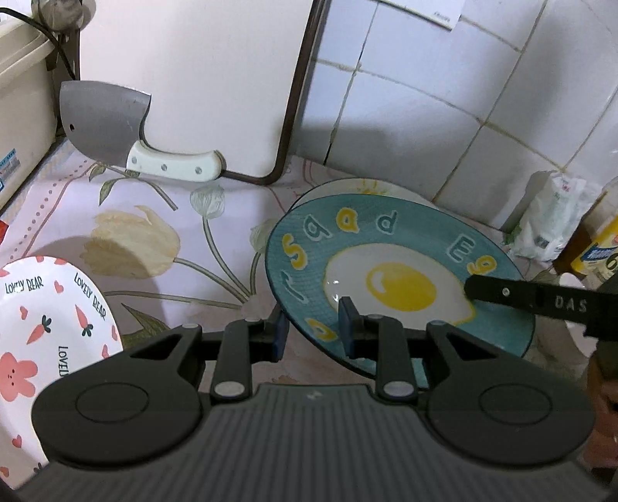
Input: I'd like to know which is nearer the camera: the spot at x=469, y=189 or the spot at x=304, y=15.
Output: the spot at x=304, y=15
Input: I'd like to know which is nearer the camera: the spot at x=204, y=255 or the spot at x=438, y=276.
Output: the spot at x=438, y=276
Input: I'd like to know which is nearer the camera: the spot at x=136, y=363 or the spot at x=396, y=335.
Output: the spot at x=136, y=363
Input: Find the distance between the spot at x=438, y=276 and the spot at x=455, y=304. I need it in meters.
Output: 0.027 meters
